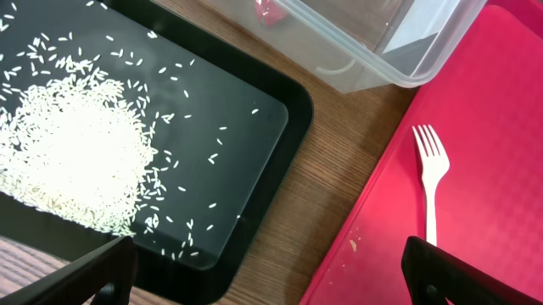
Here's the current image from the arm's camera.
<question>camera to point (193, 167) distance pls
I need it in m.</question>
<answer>0.235 m</answer>
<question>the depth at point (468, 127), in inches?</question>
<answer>11.0 in</answer>
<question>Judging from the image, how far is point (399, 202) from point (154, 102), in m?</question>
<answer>0.243 m</answer>
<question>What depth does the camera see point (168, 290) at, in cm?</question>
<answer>20.7 cm</answer>
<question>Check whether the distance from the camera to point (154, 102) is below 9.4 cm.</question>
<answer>no</answer>
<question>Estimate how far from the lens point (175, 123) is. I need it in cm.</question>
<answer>23.1 cm</answer>
